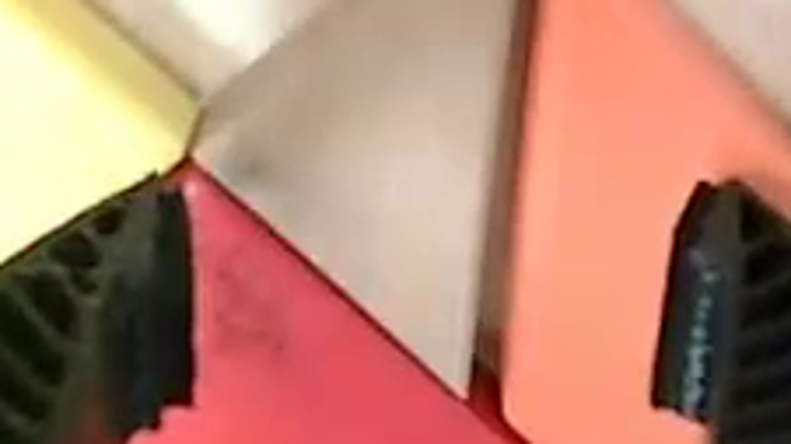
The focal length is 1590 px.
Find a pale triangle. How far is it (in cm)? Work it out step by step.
Position in the image: (362, 138)
Endpoints: (212, 98), (508, 131)
Span in pixels = sqrt((508 - 212)**2 + (131 - 98)**2) = 298 px
True span ~ 2.6 cm
Depth = focal length * true span / span in pixels = 1590 * 2.6 / 298 = 13.9 cm
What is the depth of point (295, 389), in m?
0.148
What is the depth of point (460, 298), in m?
0.144
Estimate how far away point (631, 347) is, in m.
0.146
